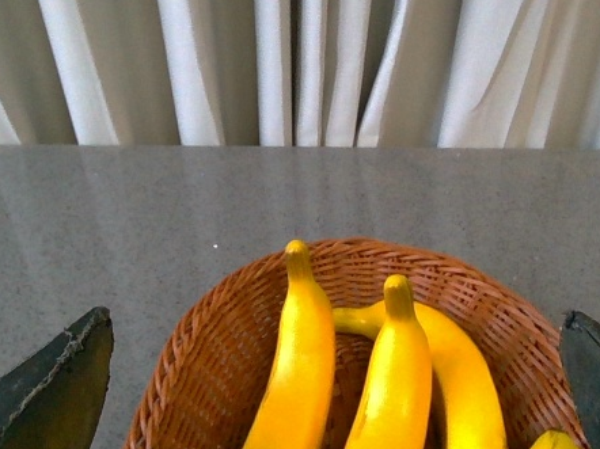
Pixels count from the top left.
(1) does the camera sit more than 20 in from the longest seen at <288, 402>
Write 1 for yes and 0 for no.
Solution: 0
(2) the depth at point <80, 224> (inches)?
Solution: 21.5 in
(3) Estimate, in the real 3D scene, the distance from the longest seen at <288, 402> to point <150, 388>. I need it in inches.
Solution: 3.2 in
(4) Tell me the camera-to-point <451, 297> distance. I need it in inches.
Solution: 14.8 in
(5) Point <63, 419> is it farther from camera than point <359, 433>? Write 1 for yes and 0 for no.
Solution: 0
